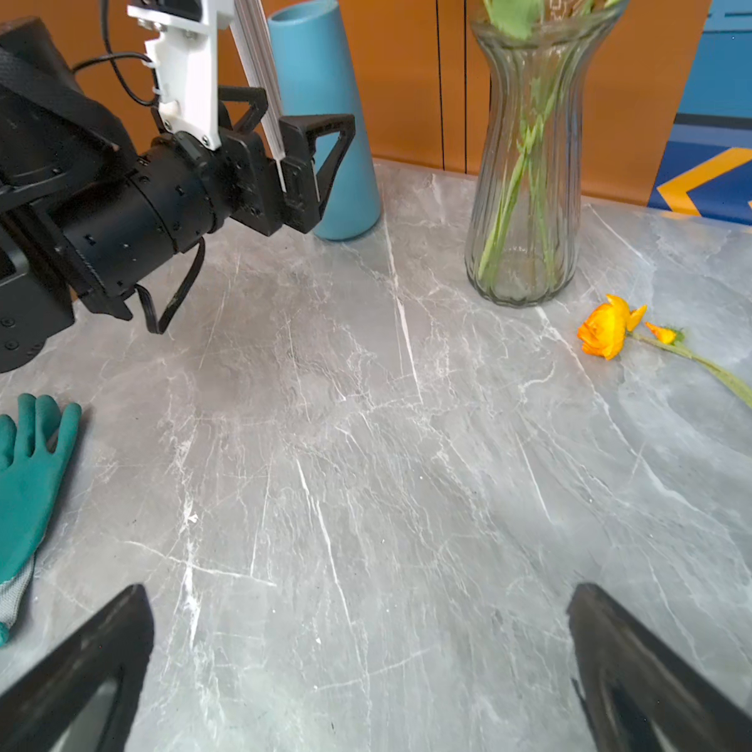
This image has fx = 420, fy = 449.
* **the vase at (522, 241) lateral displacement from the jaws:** Right 0.143 metres.
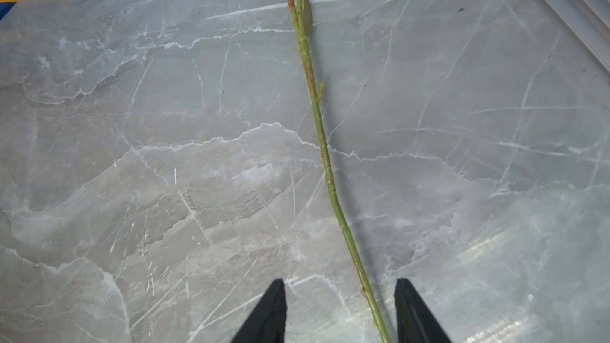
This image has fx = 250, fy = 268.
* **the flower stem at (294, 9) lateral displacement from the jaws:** Left 0.030 metres.
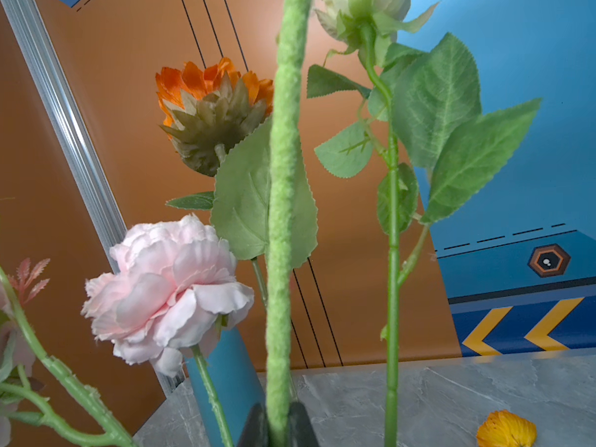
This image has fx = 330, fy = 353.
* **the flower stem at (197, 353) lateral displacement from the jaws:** Left 0.037 metres.
